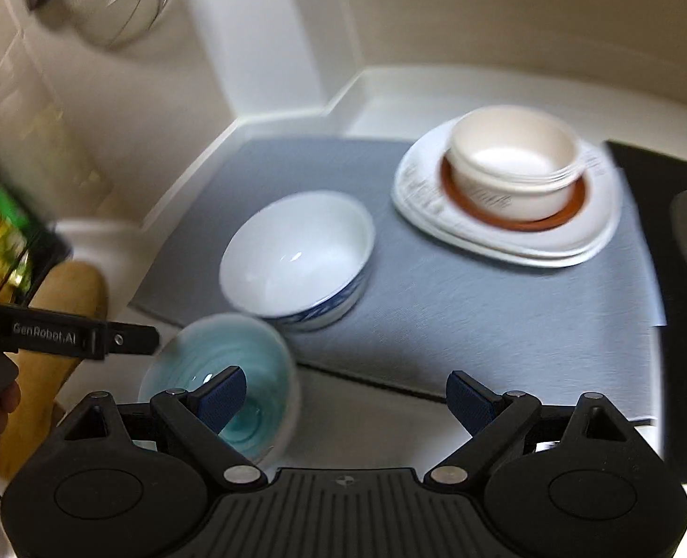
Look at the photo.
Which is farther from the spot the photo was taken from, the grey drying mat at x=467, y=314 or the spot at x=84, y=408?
The grey drying mat at x=467, y=314.
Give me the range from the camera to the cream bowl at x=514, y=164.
~29.8 cm.
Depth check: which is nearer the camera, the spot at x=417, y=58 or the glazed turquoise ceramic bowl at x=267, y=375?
The glazed turquoise ceramic bowl at x=267, y=375.
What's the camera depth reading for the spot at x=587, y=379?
~18.9 cm.
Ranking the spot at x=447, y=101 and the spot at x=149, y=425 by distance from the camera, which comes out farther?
The spot at x=447, y=101.
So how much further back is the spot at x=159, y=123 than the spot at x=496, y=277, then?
~8.2 cm.
